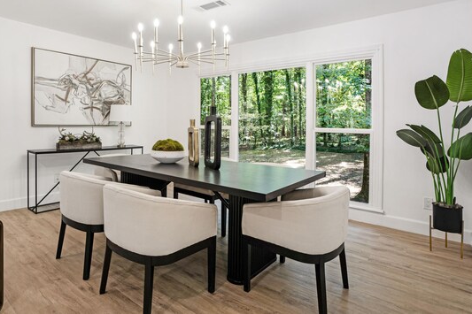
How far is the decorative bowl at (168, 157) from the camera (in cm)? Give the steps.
Edge pixels: (150, 155), (185, 156)
True size ≈ 29.3 cm
Apparent size = √((185 - 150)² + (156 - 155)²) = 35 px
Focal length ≈ 310 px
Distance from the camera = focal length · true size / apparent size = 310 · 29.3 / 35 = 259.5 cm
